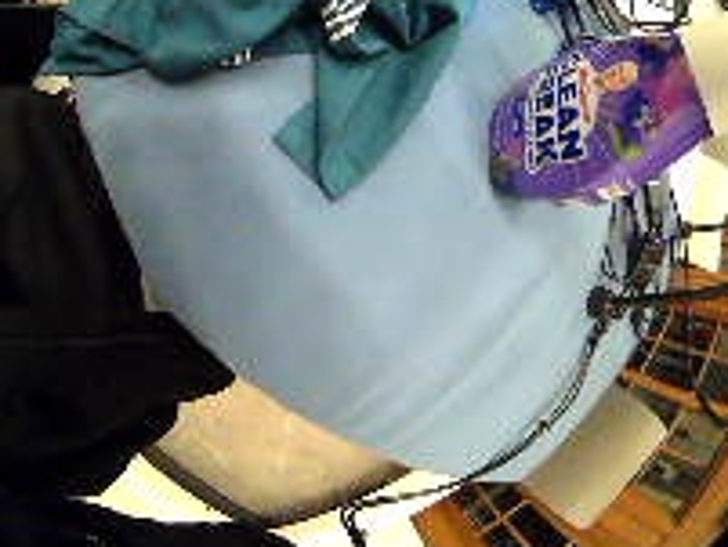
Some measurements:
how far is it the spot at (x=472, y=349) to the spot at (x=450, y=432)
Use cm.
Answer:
8.5
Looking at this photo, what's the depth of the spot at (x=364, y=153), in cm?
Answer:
14.5
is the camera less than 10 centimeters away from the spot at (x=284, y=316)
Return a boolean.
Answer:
False
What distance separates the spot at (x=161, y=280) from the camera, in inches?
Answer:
5.5
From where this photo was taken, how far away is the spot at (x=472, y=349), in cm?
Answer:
21.0
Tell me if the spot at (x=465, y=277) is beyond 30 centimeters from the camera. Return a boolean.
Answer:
False
